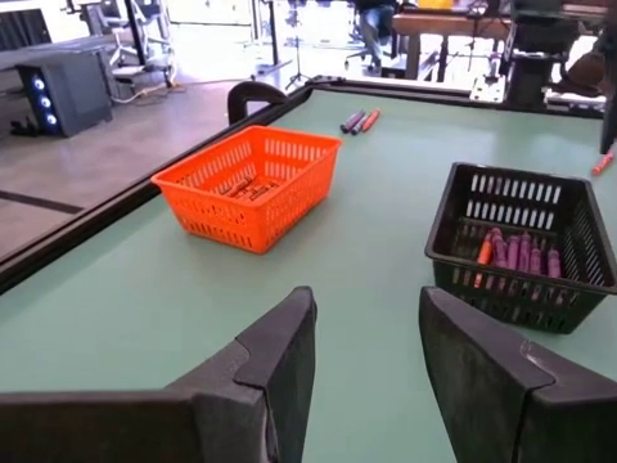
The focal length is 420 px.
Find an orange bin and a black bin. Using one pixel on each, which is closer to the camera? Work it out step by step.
Orange bin: at (243, 188), depth ≈ 46.5 cm
Black bin: at (521, 201), depth ≈ 38.8 cm
Depths: 38.8 < 46.5
Closer to the camera: black bin
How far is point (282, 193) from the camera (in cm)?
36.1
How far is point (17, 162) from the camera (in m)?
2.332
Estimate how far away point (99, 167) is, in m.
2.255
